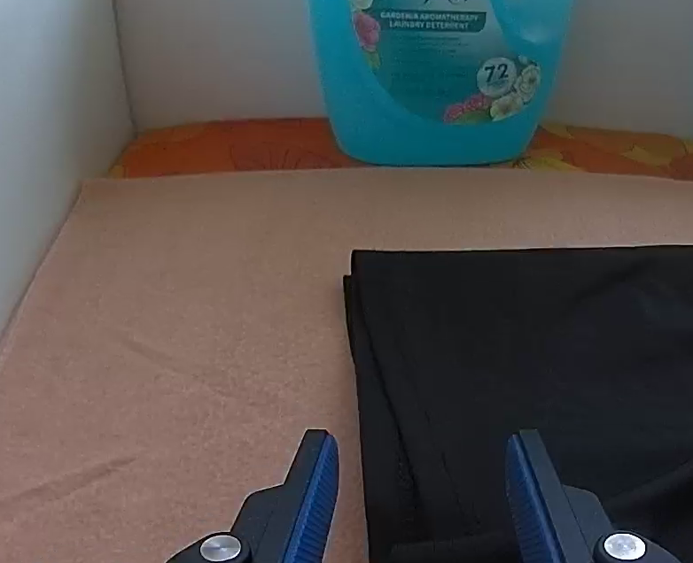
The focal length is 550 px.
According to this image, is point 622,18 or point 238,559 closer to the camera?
point 238,559

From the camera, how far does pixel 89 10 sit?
30.4 centimetres

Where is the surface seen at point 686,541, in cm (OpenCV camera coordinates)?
(11.1, 8.7, 14.0)

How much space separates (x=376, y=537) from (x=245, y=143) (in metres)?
0.299

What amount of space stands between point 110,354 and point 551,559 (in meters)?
0.208

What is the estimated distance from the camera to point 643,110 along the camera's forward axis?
39.1 centimetres

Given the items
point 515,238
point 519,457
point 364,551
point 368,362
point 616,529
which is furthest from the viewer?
point 515,238

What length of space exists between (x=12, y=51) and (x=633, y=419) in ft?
1.113

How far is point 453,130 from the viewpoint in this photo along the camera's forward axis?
331mm

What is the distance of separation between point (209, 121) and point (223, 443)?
294 millimetres

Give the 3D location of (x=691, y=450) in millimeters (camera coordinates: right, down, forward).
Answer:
(123, 61, 160)

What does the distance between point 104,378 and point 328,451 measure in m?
0.148

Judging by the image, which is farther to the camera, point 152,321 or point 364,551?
point 152,321

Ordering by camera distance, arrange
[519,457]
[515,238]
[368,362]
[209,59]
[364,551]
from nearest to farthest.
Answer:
[519,457]
[364,551]
[368,362]
[515,238]
[209,59]

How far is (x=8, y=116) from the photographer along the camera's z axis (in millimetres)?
237

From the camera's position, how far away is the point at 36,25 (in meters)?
0.247

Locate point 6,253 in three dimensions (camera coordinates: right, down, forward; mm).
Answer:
(-180, -16, 246)

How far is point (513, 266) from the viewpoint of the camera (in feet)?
0.830

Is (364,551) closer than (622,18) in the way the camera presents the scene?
Yes

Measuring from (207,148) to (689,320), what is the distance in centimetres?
32.8

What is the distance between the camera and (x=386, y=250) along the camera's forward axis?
0.914 feet

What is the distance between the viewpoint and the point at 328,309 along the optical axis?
0.809 ft

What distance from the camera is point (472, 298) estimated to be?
0.238 metres
